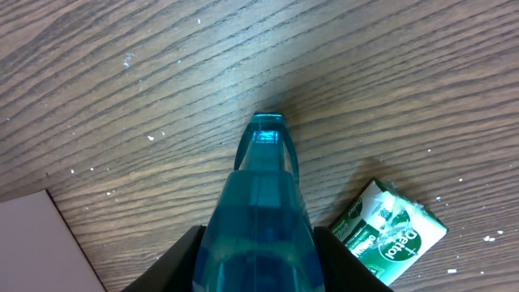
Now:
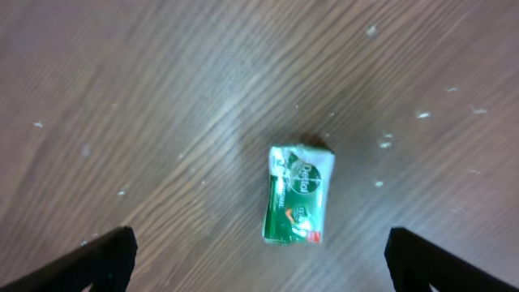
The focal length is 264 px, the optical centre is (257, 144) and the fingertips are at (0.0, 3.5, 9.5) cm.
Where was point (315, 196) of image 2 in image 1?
[395, 265]
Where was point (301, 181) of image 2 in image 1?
[394, 245]
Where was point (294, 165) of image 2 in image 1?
[399, 226]
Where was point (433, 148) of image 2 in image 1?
out of view
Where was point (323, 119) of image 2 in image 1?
[448, 179]
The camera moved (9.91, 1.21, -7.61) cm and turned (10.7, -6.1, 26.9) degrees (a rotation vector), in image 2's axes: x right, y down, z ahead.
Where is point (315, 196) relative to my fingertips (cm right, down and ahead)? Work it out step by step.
In image 1: (395, 265)
Lens distortion: small
Without the rotation = (395, 265) rotated by (-10.7, 6.1, -26.9) degrees = (507, 242)
Shift in x = 507 - 315 = 192 px
Pixels from centre = 507 - 257 = 250 px
Depth = (focal length × move right - pixels from centre × move ahead) / shift = (264 × 9.91 - 250 × (-7.61)) / 192 = (2616.24 - (-1902.5)) / 192 = 4518.74 / 192 = 23.5 cm
Right of the camera = (x - centre x) × depth / focal length = (315 - 257) × 23.5 / 264 = 5.2 cm
Down from the camera = (y - centre y) × depth / focal length = (196 - 144) × 23.5 / 264 = 4.6 cm
Offset = (right, down, depth) - fingertips = (5.2, 4.6, 23.5) - (0.0, 3.5, 9.5) = (5.2, 1.1, 14.0) cm
Is that point where the fingertips would close? no
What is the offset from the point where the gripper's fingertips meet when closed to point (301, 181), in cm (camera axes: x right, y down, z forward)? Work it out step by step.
In image 1: (394, 245)
Lens distortion: small
Without the rotation = (394, 245) rotated by (-10.7, 6.1, -26.9) degrees = (492, 220)
Shift in x = 492 - 301 = 191 px
Pixels from centre = 492 - 257 = 235 px
Depth = (focal length × move right - pixels from centre × move ahead) / shift = (264 × 9.91 - 235 × (-7.61)) / 191 = (2616.24 - (-1788.35)) / 191 = 4404.59 / 191 = 23.1 cm
Right of the camera = (x - centre x) × depth / focal length = (301 - 257) × 23.1 / 264 = 3.9 cm
Down from the camera = (y - centre y) × depth / focal length = (181 - 144) × 23.1 / 264 = 3.2 cm
Offset = (right, down, depth) - fingertips = (3.9, 3.2, 23.1) - (0.0, 3.5, 9.5) = (3.9, -0.3, 13.6) cm
Is that point where the fingertips would close? no
